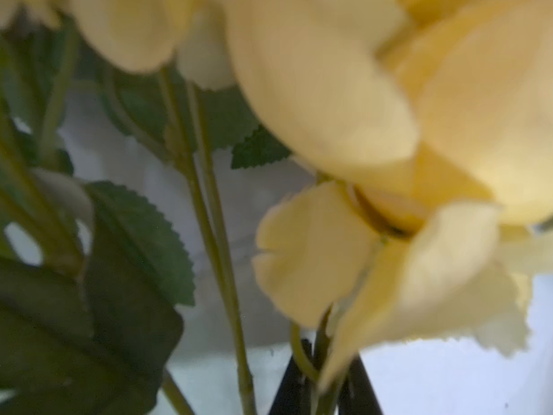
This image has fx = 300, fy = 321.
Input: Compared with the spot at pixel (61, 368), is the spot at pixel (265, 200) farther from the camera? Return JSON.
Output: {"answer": true}
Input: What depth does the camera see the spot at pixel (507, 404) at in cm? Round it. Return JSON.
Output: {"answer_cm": 11}
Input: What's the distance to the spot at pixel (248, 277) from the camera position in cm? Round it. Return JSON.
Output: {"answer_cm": 10}
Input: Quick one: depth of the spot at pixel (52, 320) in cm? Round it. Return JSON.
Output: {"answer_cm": 6}
